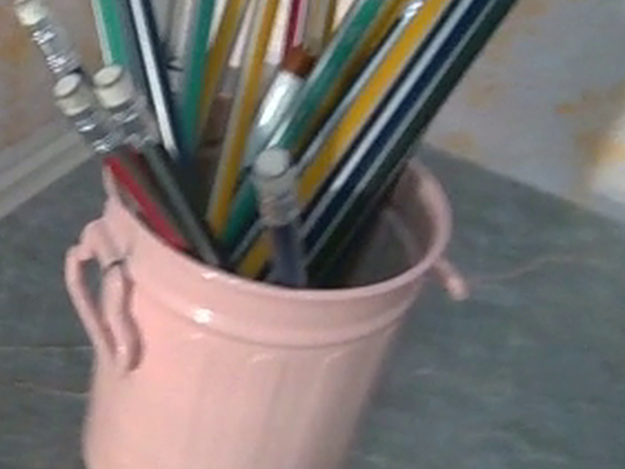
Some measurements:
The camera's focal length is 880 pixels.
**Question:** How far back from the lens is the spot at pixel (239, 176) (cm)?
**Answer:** 26.4

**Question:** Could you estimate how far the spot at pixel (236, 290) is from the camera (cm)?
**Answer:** 20.8

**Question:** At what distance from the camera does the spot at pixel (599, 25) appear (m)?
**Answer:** 0.488

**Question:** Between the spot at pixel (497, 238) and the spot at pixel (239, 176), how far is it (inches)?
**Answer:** 9.0

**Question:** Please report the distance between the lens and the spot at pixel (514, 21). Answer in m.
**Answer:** 0.504

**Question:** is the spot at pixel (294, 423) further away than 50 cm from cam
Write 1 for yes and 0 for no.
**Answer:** 0

